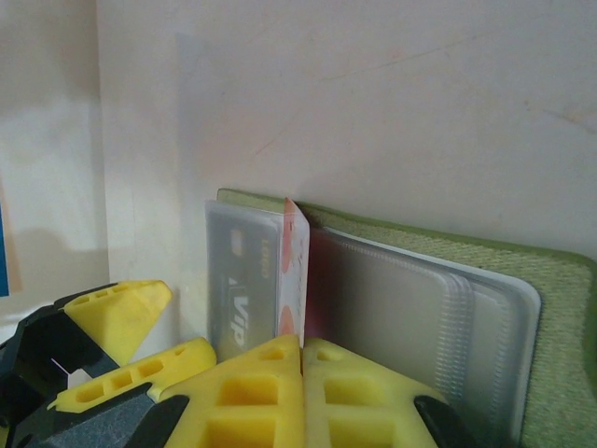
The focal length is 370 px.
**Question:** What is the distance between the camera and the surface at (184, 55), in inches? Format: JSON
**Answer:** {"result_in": 8.8}

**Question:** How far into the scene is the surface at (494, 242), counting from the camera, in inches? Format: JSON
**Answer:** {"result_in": 2.9}

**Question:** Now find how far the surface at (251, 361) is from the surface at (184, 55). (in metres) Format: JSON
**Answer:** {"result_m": 0.205}

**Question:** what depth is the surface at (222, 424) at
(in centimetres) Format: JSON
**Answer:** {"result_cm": 5.9}

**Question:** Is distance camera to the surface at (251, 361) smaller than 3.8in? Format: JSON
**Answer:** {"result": true}

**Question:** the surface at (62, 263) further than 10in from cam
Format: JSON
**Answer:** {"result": true}

